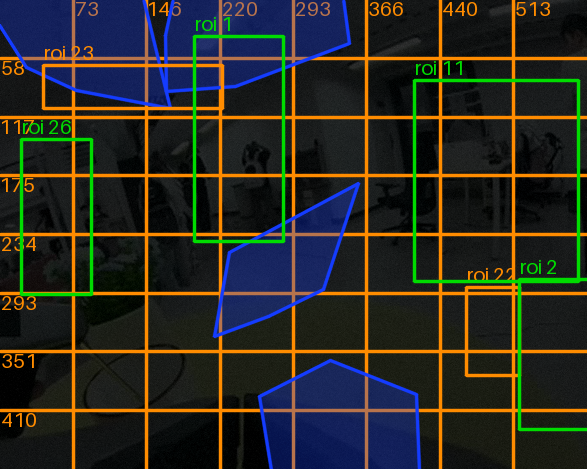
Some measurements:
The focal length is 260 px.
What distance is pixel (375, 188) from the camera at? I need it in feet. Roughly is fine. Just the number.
17

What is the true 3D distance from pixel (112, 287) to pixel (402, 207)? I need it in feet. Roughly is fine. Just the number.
10

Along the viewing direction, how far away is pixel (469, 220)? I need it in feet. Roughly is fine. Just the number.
11

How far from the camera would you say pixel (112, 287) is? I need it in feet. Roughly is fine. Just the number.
1

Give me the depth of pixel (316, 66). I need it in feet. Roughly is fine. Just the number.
14

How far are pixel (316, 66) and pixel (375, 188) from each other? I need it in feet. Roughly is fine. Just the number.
8

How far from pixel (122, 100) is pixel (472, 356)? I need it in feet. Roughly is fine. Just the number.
14

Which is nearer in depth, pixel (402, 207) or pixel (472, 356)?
pixel (472, 356)

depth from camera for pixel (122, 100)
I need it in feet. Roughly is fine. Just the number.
10

